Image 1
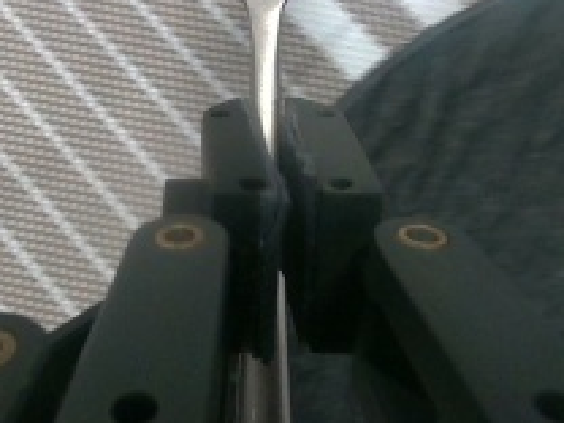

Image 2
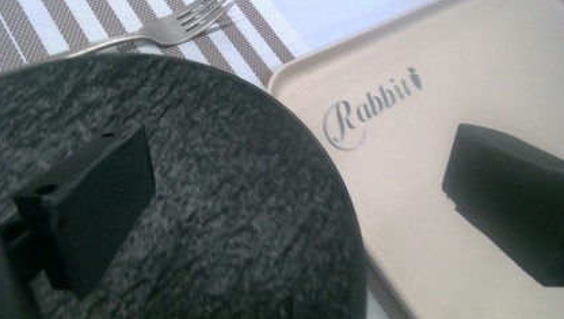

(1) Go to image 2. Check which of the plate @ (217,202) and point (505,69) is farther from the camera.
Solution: point (505,69)
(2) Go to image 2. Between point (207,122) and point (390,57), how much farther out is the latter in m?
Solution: ~0.069 meters
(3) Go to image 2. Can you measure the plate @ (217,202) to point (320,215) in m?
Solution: ~0.051 meters
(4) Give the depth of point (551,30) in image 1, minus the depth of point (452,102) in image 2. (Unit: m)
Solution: -0.089 meters
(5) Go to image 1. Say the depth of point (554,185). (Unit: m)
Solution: ~0.134 meters
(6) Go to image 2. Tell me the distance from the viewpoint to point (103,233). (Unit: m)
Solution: ~0.065 meters
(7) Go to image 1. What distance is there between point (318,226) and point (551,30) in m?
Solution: ~0.080 meters
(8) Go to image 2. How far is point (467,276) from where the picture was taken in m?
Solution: ~0.170 meters
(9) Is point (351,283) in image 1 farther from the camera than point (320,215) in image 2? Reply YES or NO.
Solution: NO
